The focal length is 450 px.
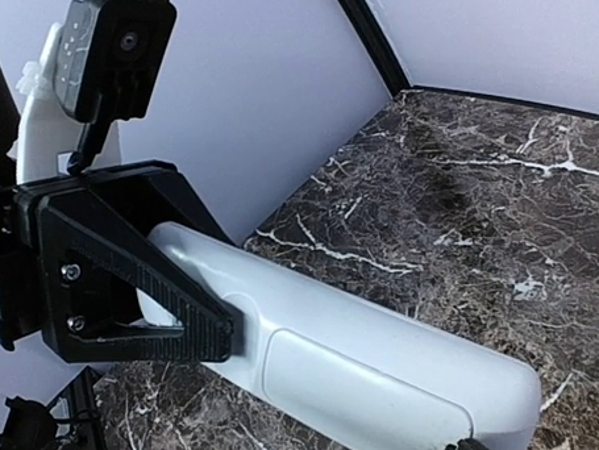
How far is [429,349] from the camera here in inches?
4.21

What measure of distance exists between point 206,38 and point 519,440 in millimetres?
630

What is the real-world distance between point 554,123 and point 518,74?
0.10 metres

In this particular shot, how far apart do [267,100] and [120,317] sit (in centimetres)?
56.4

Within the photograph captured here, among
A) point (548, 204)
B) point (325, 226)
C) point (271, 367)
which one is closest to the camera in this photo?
point (271, 367)

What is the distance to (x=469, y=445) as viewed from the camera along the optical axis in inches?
3.46

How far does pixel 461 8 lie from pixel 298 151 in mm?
341

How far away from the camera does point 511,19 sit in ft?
1.60

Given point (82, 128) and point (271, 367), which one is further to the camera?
point (82, 128)

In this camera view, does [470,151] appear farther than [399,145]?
No

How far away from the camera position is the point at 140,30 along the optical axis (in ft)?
0.46

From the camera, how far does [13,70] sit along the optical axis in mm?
482

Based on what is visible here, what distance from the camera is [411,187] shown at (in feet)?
1.81

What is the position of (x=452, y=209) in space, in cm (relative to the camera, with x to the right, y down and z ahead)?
(17.2, -1.8, 48.8)

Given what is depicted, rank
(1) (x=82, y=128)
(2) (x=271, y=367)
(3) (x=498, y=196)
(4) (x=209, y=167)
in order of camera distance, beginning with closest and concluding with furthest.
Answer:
(2) (x=271, y=367), (1) (x=82, y=128), (3) (x=498, y=196), (4) (x=209, y=167)

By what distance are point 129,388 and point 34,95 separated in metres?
0.52

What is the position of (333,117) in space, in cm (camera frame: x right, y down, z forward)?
(5.9, -18.0, 74.6)

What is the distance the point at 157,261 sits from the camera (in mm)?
135

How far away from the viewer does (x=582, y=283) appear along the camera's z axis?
340 mm

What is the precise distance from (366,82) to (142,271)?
27.76 inches

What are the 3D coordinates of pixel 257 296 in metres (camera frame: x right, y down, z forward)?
(-0.012, 0.021, 0.129)

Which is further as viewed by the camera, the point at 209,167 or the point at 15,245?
the point at 209,167

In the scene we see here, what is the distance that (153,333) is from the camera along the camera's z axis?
0.468 feet
